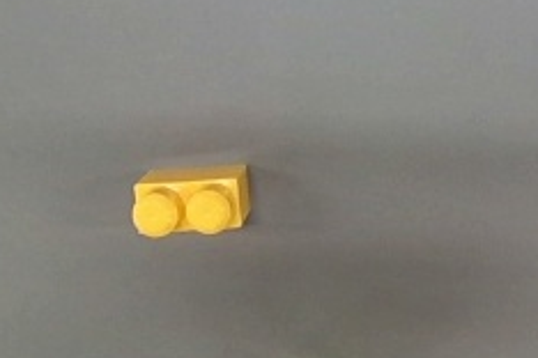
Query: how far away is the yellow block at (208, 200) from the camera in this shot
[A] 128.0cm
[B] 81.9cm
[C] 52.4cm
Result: [C] 52.4cm
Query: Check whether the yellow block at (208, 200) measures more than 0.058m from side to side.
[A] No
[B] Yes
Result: [A] No
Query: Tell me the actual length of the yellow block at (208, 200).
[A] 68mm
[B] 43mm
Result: [A] 68mm
